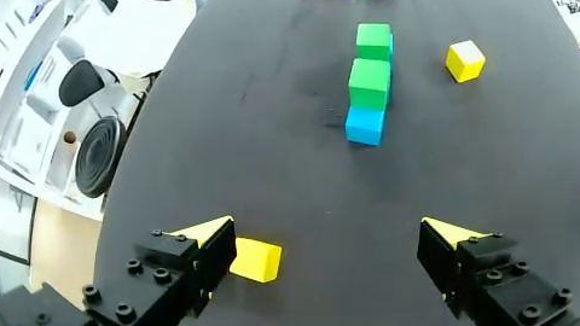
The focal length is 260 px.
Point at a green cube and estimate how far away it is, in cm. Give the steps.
Location: (369, 77)
Opposite edges: (366, 107), (372, 60)
Span in pixels = sqrt((372 - 366)^2 + (107 - 60)^2) = 47 px
True span: about 3.9 cm
Distance = focal length * true span / span in pixels = 260 * 3.9 / 47 = 21.6 cm
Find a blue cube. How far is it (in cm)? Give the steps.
Location: (364, 122)
Opposite edges: (345, 123), (382, 128)
Span in pixels = sqrt((382 - 345)^2 + (128 - 123)^2) = 37 px
True span: about 3.2 cm
Distance = focal length * true span / span in pixels = 260 * 3.2 / 37 = 22.5 cm
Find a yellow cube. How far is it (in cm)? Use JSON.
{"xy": [465, 59], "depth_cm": 22.5}
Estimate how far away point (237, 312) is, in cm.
17.9
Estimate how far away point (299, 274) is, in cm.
19.1
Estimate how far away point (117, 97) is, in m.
1.198
